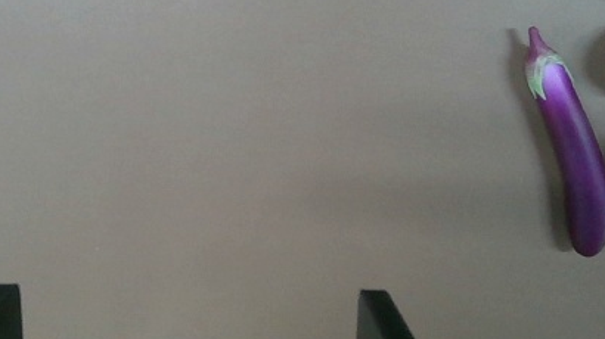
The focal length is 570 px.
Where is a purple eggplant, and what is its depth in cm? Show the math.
Location: (586, 184)
Endpoints: (545, 43), (600, 249)
Span in pixels = √((600 - 545)² + (249 - 43)²) = 213 px
Real span ≈ 22.8 cm
Distance = focal length · real span / span in pixels = 570 · 22.8 / 213 = 61.0 cm
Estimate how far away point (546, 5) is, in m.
0.587
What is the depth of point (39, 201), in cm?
65.9
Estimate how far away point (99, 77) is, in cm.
63.1
